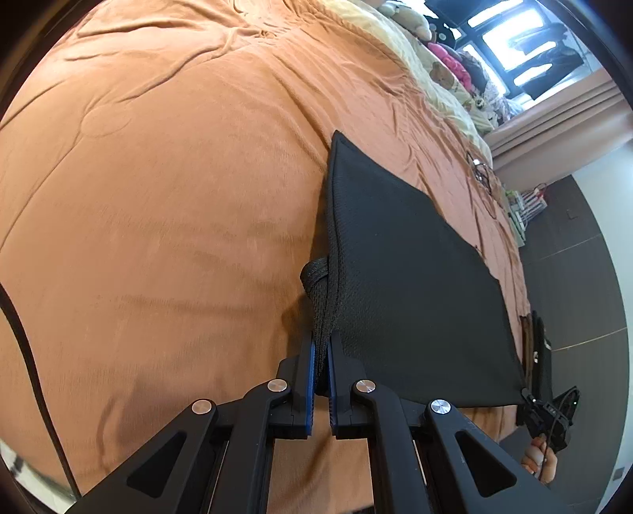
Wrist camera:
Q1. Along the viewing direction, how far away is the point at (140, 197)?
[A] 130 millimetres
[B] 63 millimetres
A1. A

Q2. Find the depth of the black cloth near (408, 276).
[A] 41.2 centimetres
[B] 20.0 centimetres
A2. B

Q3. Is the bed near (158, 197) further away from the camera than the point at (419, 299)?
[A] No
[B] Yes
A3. A

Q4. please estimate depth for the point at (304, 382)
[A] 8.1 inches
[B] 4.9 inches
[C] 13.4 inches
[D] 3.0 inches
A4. D

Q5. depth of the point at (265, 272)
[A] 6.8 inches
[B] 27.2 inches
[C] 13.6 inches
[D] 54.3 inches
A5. A

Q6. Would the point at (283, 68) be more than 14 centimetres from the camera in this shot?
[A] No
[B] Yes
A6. B

